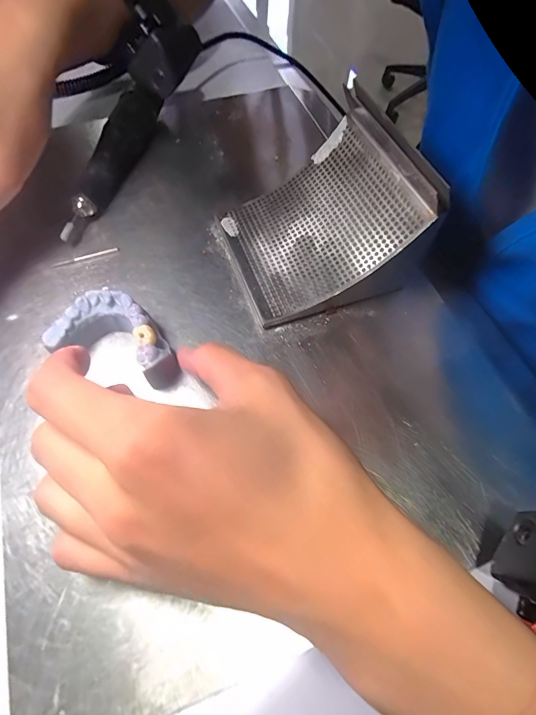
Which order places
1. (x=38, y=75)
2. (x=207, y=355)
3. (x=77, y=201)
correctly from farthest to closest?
1. (x=77, y=201)
2. (x=38, y=75)
3. (x=207, y=355)

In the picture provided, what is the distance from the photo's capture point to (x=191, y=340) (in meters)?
0.22

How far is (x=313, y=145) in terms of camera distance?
0.40 m

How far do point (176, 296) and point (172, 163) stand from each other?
5.29 inches

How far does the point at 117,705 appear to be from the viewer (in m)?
0.14

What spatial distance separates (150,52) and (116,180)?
8.7cm

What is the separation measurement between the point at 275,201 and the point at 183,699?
0.883ft

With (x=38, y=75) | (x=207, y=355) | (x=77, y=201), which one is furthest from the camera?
(x=77, y=201)

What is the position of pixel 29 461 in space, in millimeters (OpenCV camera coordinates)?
(-119, 52, 187)

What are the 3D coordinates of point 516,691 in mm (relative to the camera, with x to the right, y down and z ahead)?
(67, 90, 101)

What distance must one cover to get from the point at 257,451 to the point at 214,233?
0.19 meters

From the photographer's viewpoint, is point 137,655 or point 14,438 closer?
point 137,655

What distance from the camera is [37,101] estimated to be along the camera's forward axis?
0.20 metres

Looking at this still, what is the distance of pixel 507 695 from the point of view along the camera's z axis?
0.10 m

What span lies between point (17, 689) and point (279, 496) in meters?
0.14

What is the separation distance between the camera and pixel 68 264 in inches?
9.64

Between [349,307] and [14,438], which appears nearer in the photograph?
[14,438]

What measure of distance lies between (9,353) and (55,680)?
0.16 metres

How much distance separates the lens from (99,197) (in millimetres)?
272

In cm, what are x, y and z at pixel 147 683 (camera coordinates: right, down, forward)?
(-4.8, 12.9, 14.8)

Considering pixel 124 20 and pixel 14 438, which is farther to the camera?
pixel 124 20

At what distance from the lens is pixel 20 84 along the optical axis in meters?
0.19

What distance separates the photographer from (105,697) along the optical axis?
0.479ft
